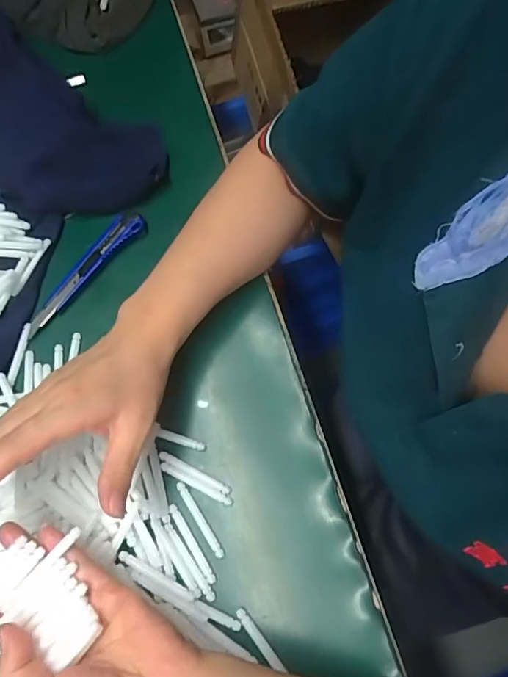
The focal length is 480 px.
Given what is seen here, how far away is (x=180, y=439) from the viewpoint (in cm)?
35.7

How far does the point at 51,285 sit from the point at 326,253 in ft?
1.296

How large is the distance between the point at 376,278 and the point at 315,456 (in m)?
0.138

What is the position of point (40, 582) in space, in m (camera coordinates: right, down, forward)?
(-0.124, 0.142, 0.278)

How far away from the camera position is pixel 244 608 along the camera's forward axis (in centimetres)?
31.7

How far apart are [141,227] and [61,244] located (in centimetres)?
7.2

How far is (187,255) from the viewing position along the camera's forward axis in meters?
0.349

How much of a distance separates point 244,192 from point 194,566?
267 mm

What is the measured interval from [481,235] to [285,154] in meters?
0.193

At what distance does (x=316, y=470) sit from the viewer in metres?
0.342

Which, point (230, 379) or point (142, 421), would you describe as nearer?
point (142, 421)

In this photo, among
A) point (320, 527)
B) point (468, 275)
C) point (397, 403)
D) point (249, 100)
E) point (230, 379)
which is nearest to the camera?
point (468, 275)

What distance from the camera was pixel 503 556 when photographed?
0.800ft

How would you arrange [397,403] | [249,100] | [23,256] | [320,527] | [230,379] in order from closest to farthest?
[397,403]
[320,527]
[230,379]
[23,256]
[249,100]

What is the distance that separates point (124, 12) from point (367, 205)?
0.420 metres

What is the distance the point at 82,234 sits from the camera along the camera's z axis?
1.389 feet

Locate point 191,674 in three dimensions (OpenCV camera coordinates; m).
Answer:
(-0.032, 0.174, 0.247)

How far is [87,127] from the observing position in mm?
416

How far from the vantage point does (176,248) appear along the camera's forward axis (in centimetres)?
35.6

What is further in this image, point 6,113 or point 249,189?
point 6,113

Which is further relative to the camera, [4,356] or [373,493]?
[373,493]

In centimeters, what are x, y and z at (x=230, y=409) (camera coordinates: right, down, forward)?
(-1.8, 5.4, 36.4)

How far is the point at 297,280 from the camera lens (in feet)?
2.358
